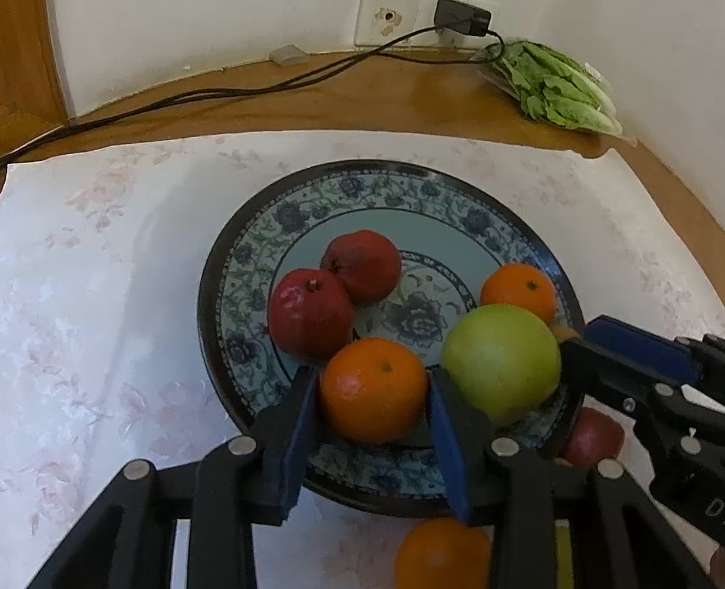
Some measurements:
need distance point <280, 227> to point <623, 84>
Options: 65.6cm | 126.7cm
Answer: 65.6cm
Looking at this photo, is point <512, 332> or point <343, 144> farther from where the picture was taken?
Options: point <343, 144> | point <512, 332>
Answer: point <343, 144>
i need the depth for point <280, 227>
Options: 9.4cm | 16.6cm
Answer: 16.6cm
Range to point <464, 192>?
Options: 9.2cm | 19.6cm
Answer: 19.6cm
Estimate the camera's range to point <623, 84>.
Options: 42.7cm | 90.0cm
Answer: 42.7cm
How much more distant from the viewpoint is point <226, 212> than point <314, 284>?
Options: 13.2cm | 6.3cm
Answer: 6.3cm
